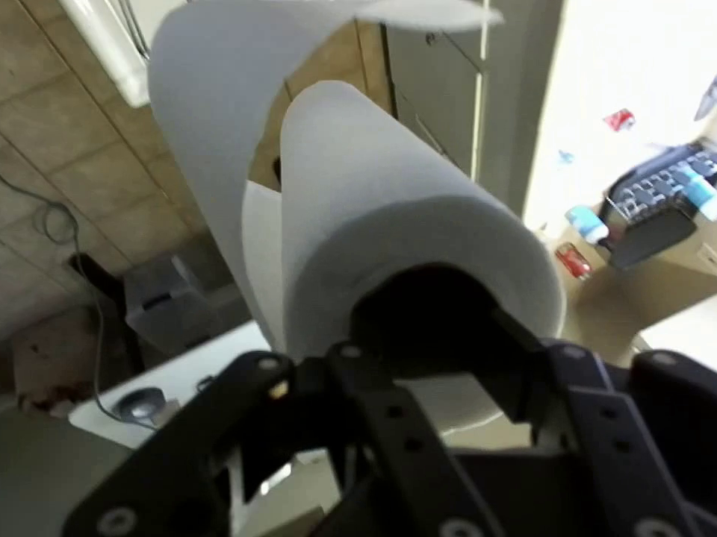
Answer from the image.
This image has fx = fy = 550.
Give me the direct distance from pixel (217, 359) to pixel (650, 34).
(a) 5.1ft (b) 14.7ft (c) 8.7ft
(a)
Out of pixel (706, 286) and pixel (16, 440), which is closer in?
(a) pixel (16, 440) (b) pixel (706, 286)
(b)
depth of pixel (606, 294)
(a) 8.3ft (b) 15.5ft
(a)
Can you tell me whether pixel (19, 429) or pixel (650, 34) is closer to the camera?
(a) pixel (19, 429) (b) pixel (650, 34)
(b)
